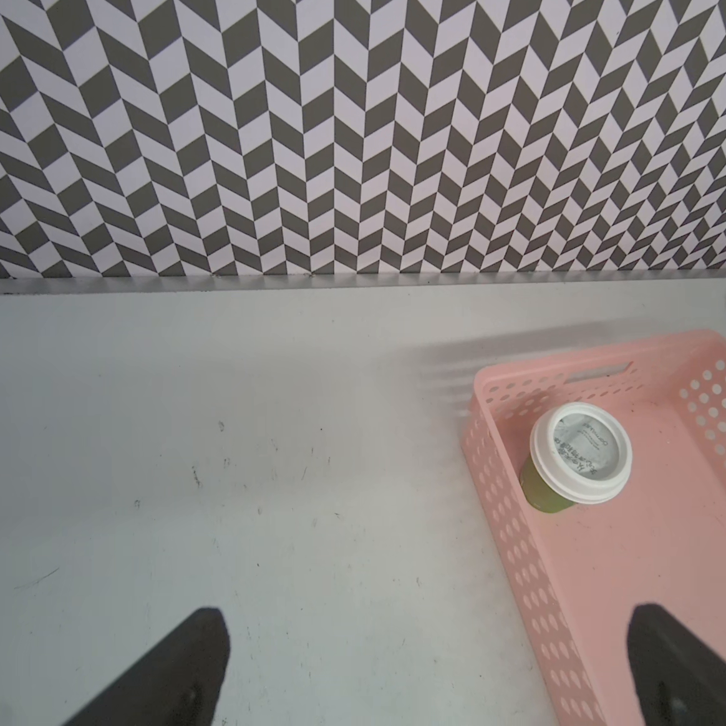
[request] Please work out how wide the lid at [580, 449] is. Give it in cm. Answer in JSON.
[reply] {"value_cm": 7.3}
